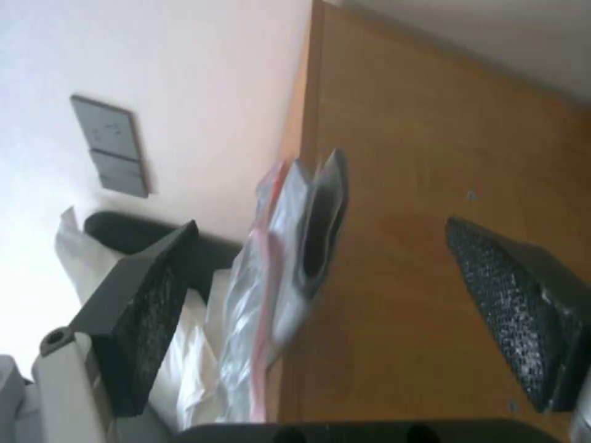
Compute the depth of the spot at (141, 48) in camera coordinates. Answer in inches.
About 15in

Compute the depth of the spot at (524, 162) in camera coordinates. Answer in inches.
About 12in

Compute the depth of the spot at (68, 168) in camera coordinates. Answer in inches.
About 22in

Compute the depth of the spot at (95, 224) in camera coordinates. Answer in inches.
About 26in

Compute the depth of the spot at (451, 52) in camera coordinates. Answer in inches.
About 14in

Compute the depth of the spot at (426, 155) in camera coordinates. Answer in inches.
About 11in

